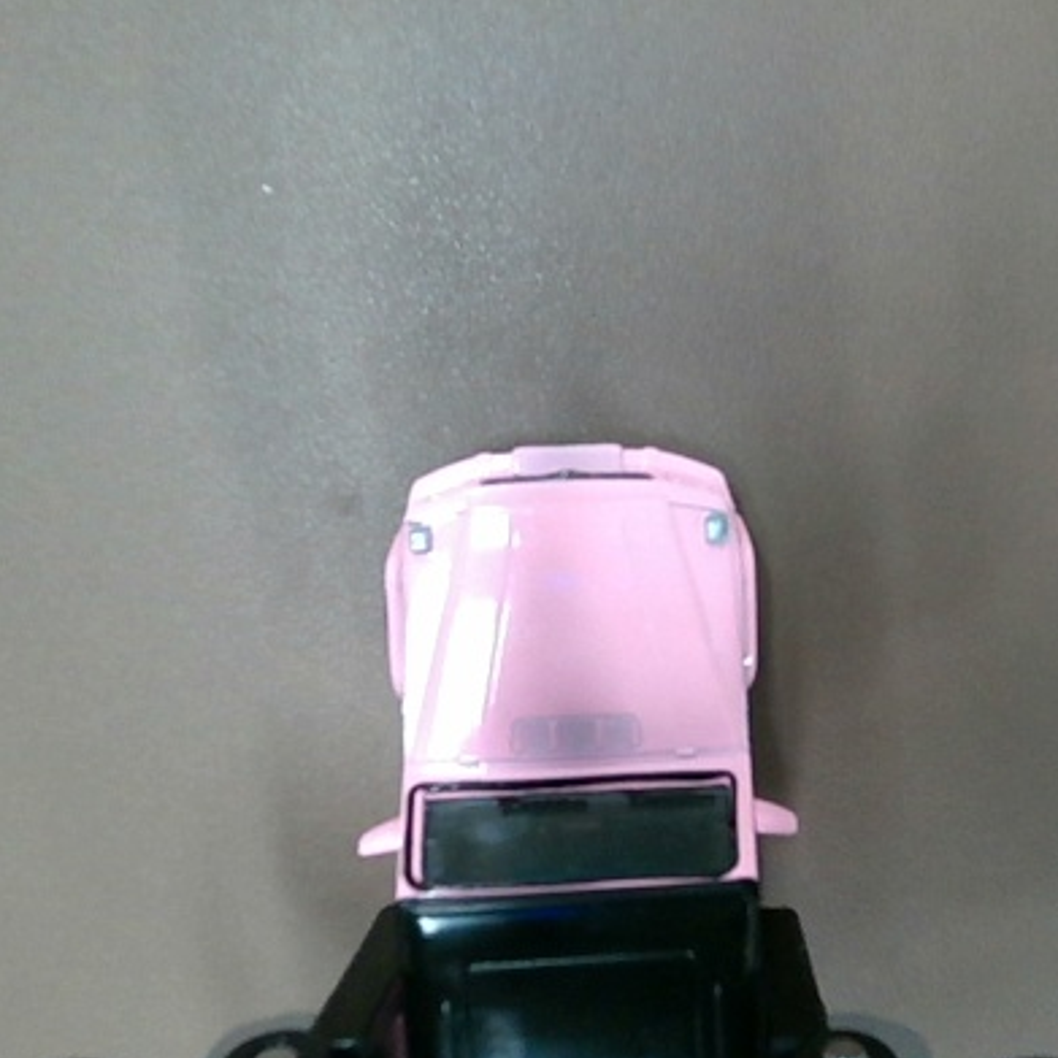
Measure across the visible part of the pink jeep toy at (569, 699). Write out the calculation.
True size ≈ 5.9 cm
Edge pixels: (556, 448), (580, 889)
Apparent size = sqrt((580 - 556)^2 + (889 - 448)^2) = 442 px
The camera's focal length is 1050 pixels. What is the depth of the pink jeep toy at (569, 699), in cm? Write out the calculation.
Depth = focal length * true size / apparent size = 1050 * 5.9 / 442 = 14.0 cm
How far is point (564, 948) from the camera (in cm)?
12.5
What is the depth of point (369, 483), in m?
0.17
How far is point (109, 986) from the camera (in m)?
0.18
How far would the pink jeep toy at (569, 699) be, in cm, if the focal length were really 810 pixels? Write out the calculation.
Depth = focal length * true size / apparent size = 810 * 5.9 / 442 = 10.8 cm
